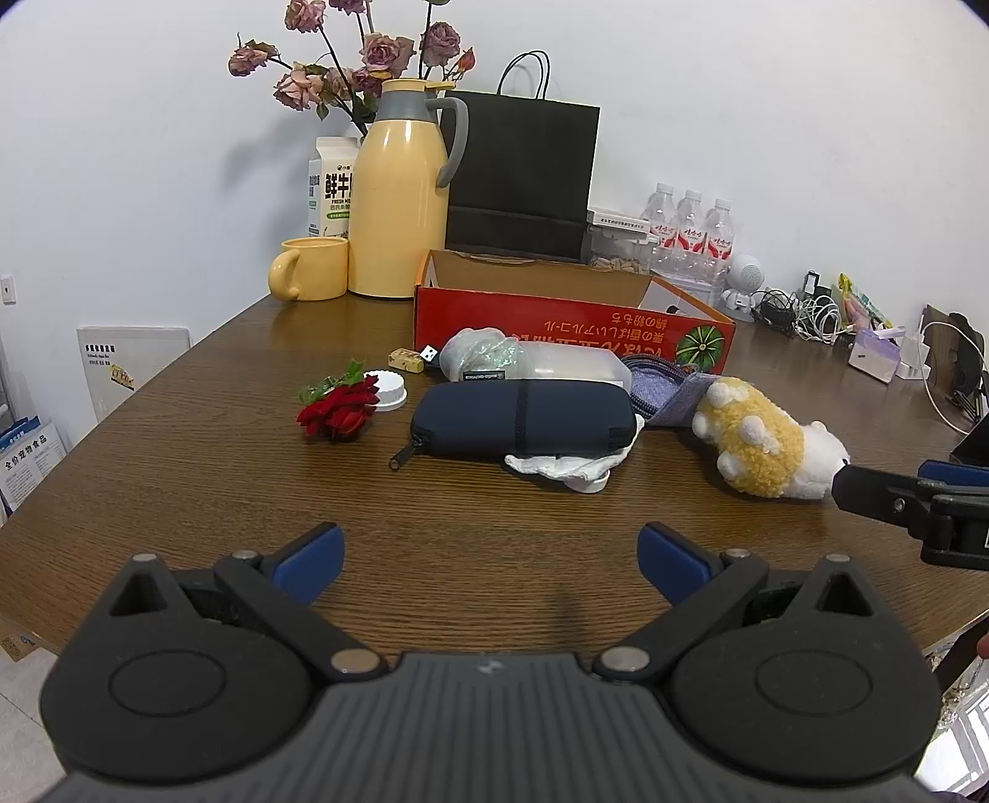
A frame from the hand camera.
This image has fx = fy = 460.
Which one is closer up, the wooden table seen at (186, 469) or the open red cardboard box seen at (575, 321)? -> Going with the wooden table.
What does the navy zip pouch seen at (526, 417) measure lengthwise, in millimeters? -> It's 140 millimeters long.
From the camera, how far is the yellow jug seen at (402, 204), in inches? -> 21.6 inches from the camera.
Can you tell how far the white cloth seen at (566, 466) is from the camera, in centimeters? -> Looks like 26.6 centimeters.
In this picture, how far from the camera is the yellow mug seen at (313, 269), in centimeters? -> Depth: 55.7 centimeters.
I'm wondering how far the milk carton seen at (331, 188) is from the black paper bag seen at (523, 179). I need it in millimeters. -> It's about 301 millimeters.
